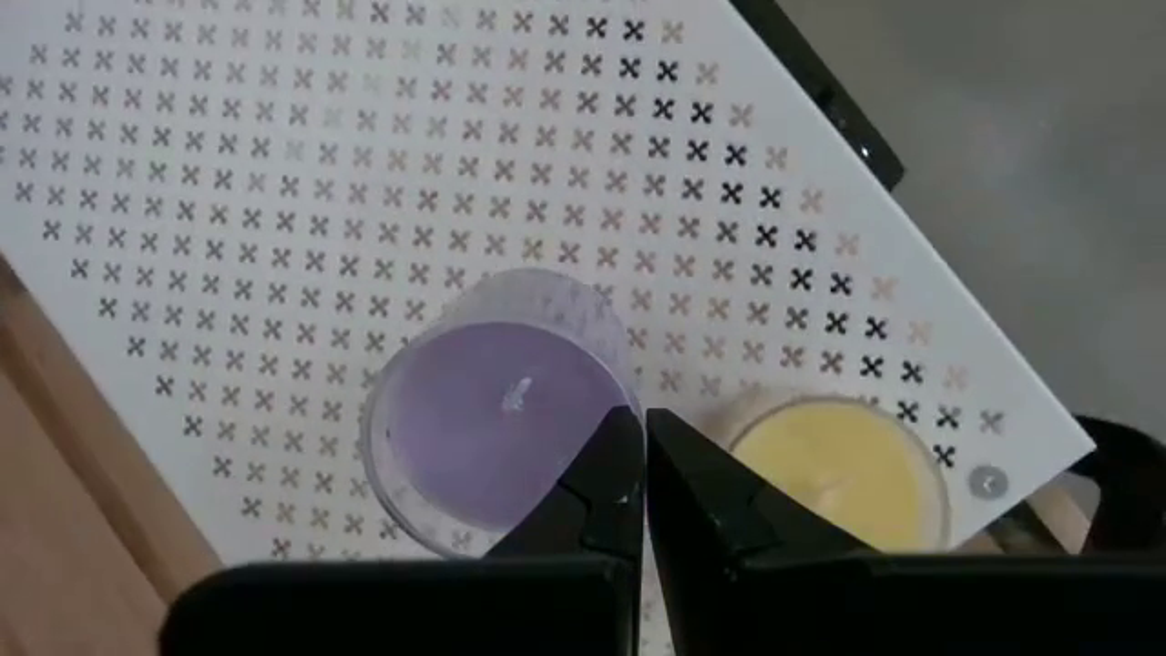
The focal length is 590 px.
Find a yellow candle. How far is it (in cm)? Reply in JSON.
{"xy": [842, 478], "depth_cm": 12.8}
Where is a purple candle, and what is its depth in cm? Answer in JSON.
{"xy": [501, 429], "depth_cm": 11.1}
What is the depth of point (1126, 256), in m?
1.103
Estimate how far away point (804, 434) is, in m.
0.130
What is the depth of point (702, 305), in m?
0.169
